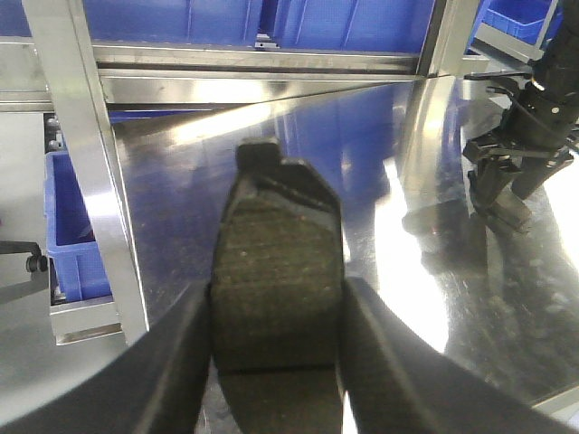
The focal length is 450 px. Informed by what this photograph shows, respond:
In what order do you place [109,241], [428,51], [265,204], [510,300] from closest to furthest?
[265,204] → [510,300] → [109,241] → [428,51]

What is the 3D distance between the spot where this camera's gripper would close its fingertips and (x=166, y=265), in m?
0.341

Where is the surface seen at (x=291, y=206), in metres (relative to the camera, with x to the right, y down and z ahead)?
(0.003, 0.002, 0.103)

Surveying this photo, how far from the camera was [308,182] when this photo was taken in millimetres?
107

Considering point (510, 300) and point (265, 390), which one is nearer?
point (265, 390)

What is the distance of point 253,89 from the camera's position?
0.712 meters

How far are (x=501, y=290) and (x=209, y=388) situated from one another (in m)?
0.291

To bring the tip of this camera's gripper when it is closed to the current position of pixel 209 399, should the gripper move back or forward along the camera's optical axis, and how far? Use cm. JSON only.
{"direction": "forward", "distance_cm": 20.2}

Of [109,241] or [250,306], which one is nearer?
[250,306]

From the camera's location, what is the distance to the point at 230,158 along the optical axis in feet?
1.959

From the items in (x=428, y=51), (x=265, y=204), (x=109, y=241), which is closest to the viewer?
(x=265, y=204)

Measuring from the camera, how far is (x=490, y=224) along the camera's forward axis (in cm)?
51.2

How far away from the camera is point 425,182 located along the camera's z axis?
1.874 feet

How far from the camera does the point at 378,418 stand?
0.285 feet

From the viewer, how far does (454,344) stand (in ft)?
1.265

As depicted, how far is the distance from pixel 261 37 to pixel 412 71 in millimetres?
288

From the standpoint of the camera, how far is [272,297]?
10.9 centimetres

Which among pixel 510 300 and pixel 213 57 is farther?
pixel 213 57

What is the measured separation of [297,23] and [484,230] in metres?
0.472

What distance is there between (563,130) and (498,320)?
0.671ft

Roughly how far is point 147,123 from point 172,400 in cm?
62.8

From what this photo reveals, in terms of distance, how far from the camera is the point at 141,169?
567mm

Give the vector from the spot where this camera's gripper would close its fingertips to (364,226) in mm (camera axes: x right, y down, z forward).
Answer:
(95, 2, 377)

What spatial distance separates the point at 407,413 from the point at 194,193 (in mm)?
480

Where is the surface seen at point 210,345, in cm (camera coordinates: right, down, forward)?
(-1.7, 3.6, 10.8)

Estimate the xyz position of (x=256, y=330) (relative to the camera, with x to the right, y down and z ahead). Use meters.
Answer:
(-0.006, 0.033, 0.111)

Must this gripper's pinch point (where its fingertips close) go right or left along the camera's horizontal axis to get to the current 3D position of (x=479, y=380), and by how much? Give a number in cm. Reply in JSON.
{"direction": "right", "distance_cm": 3.3}
